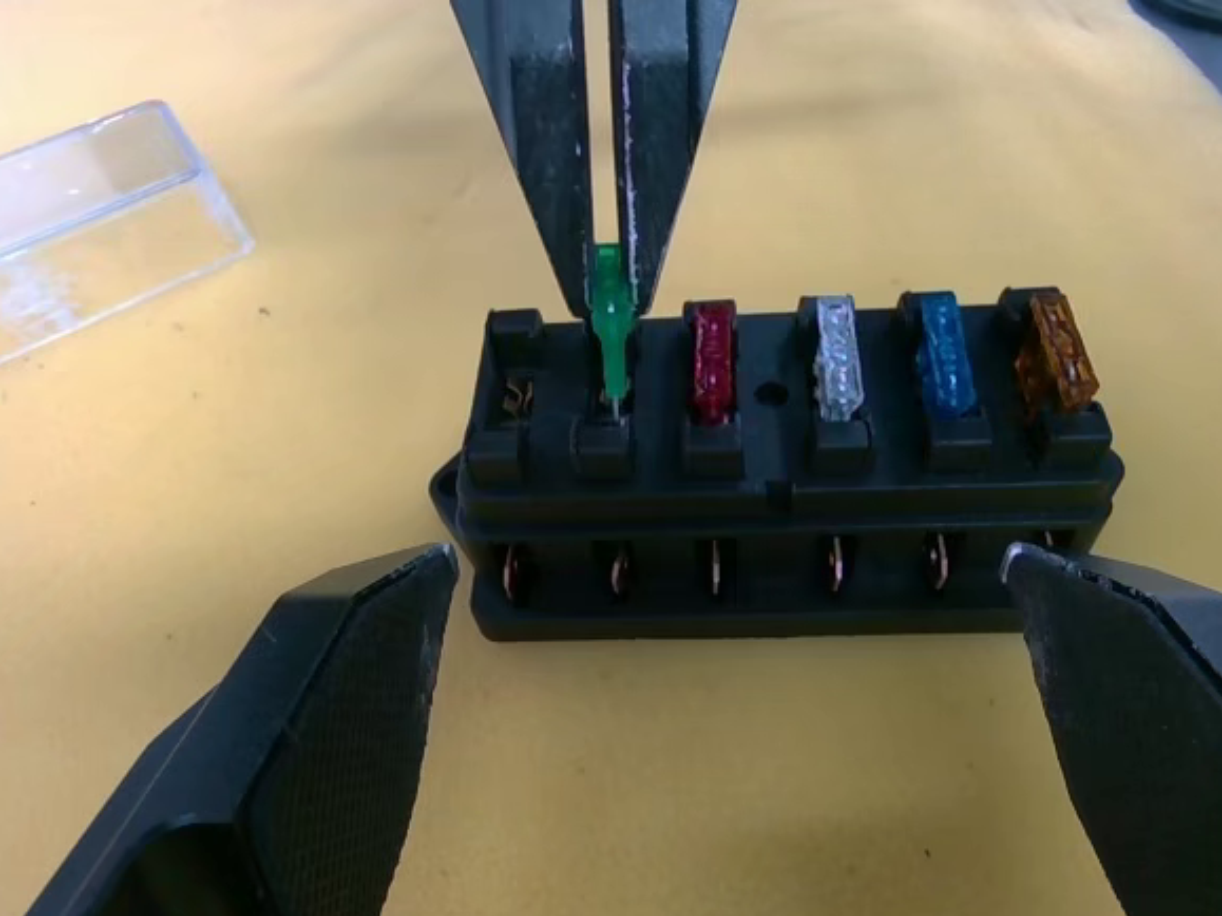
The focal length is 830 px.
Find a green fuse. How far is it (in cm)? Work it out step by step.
Position in the image: (604, 315)
Edges: (613, 243), (613, 410)
Apparent span = 410 - 243 = 167 px
True span ~ 2.4 cm
Distance from the camera = focal length * true span / apparent span = 830 * 2.4 / 167 = 11.9 cm
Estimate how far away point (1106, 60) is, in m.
0.23
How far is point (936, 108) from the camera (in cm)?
22.3
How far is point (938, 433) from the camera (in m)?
0.12
